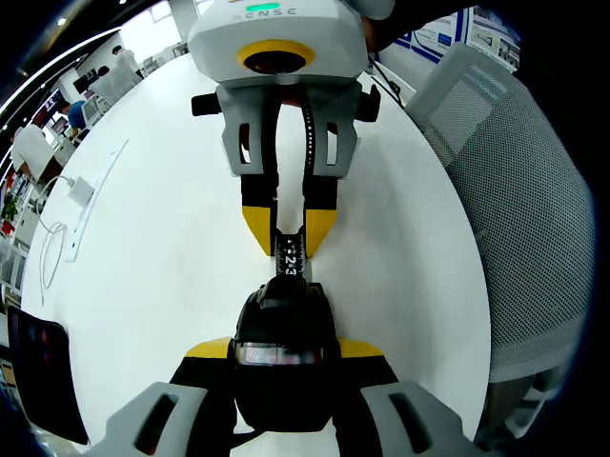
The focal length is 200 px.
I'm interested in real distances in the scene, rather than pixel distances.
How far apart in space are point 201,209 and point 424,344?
255 millimetres

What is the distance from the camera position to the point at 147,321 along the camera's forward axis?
0.509 feet

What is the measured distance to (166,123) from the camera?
30.8cm

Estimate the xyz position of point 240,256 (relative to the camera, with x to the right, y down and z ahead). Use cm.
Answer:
(-4.7, 1.3, 17.6)

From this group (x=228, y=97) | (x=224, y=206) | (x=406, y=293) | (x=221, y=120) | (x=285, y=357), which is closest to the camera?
(x=285, y=357)

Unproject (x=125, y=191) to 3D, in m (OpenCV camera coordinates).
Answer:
(-0.269, -0.080, 0.236)

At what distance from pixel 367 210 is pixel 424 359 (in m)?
0.151

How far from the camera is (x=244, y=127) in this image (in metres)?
0.116

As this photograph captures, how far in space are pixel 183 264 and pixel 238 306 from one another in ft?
0.236

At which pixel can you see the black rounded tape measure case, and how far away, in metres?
[284,315], 0.082 metres

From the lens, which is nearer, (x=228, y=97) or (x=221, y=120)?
(x=228, y=97)

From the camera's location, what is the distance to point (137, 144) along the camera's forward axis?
0.968 ft

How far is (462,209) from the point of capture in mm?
180

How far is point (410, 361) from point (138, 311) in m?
0.265

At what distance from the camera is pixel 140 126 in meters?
0.337

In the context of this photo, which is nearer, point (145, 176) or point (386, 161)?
point (386, 161)

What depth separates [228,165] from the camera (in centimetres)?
22.5

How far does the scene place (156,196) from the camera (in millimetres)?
219
